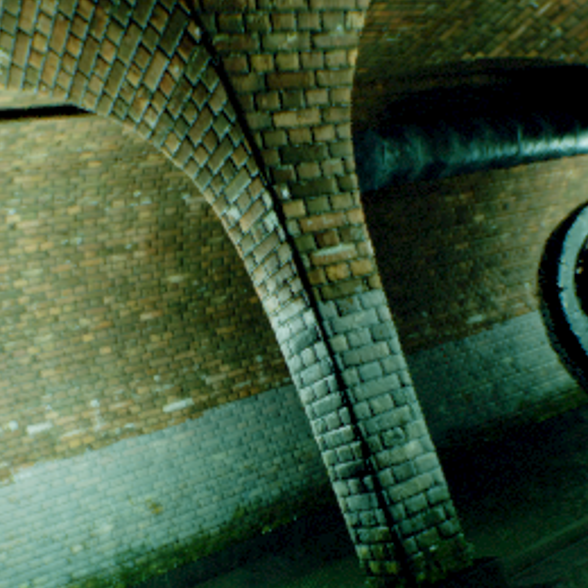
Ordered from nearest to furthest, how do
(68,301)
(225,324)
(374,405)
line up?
1. (374,405)
2. (68,301)
3. (225,324)

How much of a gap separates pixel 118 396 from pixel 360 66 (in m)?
4.32

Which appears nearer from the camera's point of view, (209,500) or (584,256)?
(209,500)

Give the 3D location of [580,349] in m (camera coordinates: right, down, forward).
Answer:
(4.52, 0.96, 11.70)

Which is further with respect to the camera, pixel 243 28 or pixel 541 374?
pixel 541 374

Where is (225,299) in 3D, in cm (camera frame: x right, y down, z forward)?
(-86, 13, 904)

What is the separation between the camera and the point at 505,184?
448 inches

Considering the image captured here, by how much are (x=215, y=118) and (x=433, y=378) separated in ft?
23.7

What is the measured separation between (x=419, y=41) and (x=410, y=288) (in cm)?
403

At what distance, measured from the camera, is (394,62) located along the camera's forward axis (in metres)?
7.62

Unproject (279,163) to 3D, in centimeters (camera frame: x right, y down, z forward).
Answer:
(-8, -64, 392)

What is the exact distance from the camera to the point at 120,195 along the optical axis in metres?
7.73

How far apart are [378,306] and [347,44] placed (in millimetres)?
1423

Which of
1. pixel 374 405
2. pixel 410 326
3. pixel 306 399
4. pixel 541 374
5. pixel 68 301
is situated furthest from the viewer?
pixel 541 374

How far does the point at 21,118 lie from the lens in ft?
19.5

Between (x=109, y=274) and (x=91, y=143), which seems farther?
(x=109, y=274)

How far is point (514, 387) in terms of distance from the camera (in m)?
11.1

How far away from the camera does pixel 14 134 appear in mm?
6072

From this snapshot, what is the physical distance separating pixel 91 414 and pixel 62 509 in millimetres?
1105

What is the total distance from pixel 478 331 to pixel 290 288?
25.4 ft

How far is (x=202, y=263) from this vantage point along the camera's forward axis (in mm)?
8775

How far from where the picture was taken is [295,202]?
3916 millimetres

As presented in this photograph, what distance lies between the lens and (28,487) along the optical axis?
7.42 meters
